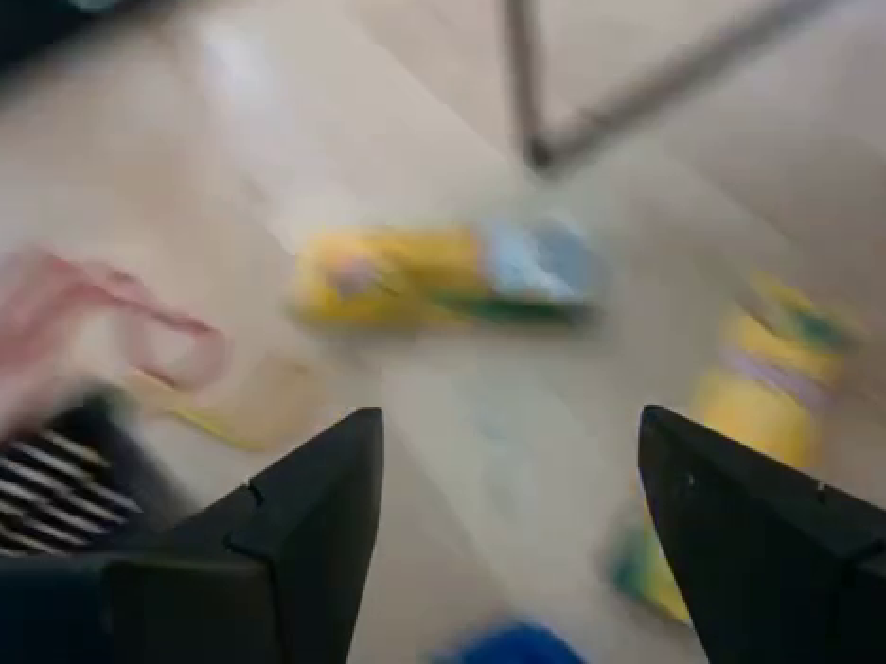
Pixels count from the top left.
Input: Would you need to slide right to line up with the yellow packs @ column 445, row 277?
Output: No
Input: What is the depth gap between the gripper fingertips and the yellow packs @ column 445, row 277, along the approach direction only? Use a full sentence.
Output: The forward offset of the yellow packs @ column 445, row 277 from the gripper's fingertips along the gripper's pointing direction is 8.9 cm.
